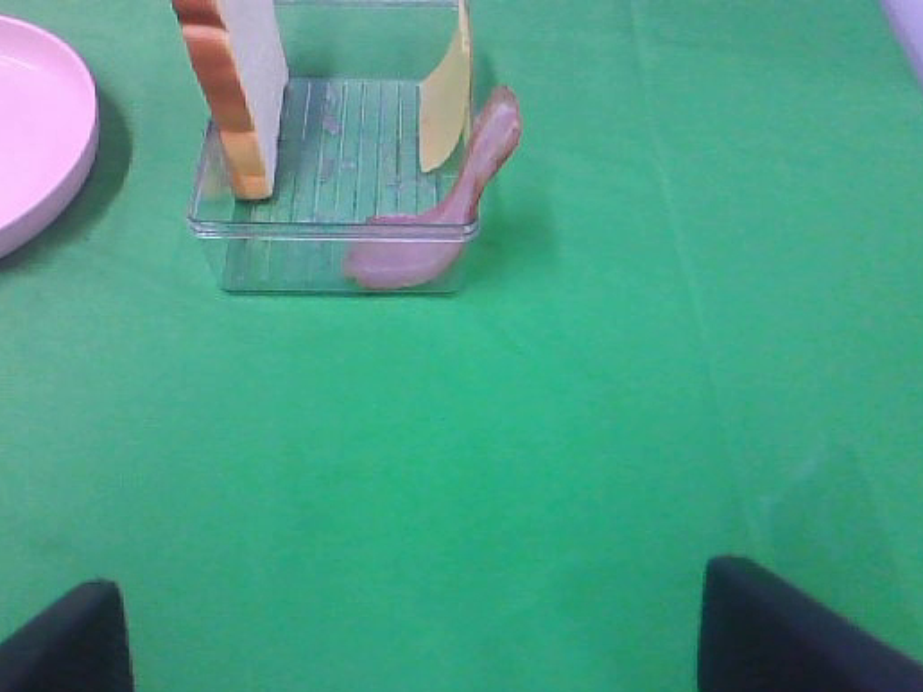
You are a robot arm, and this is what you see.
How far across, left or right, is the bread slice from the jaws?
From here, 0.068 metres to the left.
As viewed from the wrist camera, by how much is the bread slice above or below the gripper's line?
Estimate: 0.079 metres up.
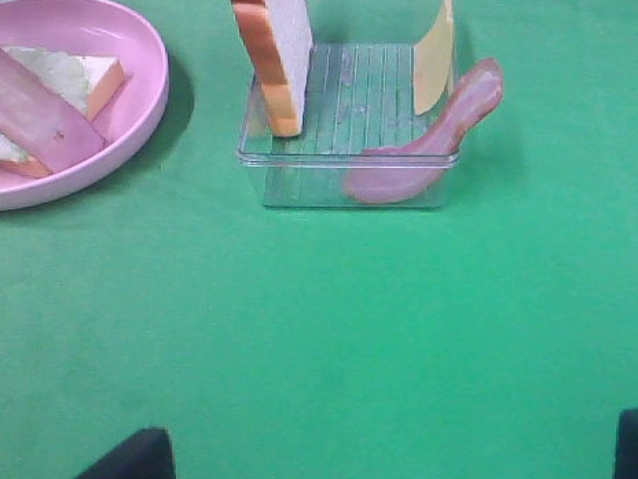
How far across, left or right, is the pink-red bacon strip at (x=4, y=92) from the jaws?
From here, 0.217 metres to the left.
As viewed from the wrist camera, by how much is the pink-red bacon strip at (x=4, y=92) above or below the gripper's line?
Estimate: 0.034 metres up.
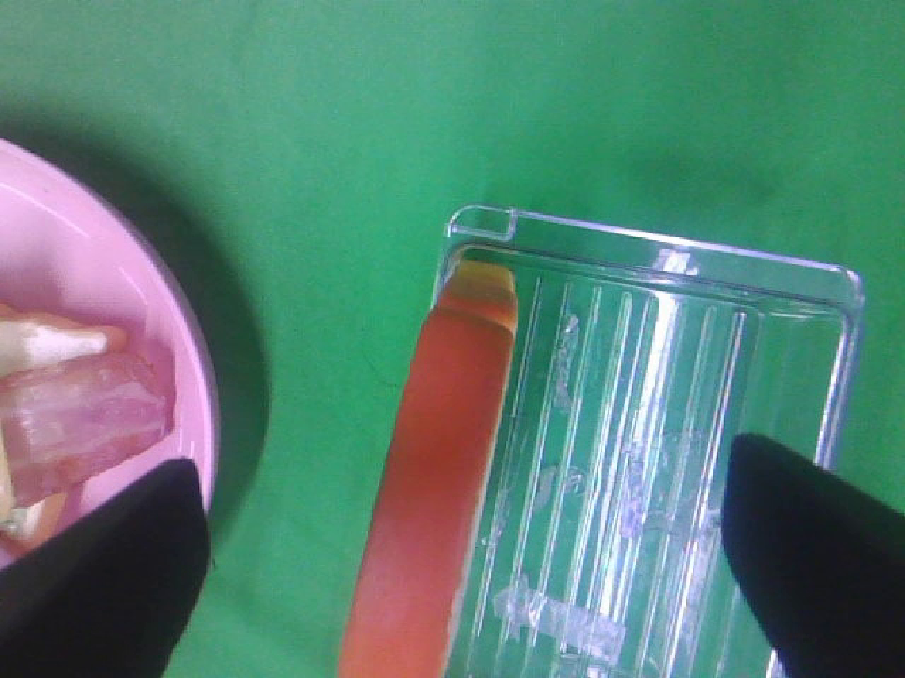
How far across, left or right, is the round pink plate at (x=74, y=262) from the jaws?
From here, 0.134 metres to the left.
